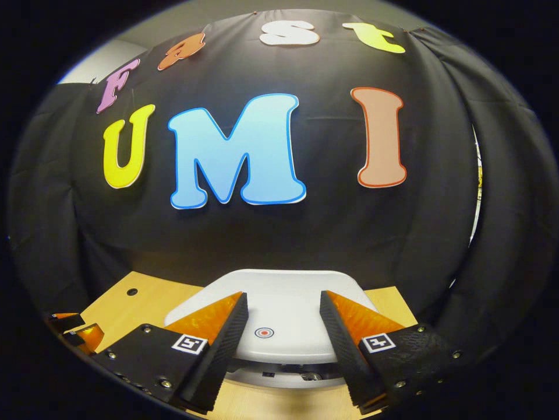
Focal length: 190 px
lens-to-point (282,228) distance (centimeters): 45.8
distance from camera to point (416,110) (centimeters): 35.2
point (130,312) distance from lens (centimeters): 38.3
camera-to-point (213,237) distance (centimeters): 48.7
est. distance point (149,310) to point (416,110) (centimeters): 104.3
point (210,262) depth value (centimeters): 52.0
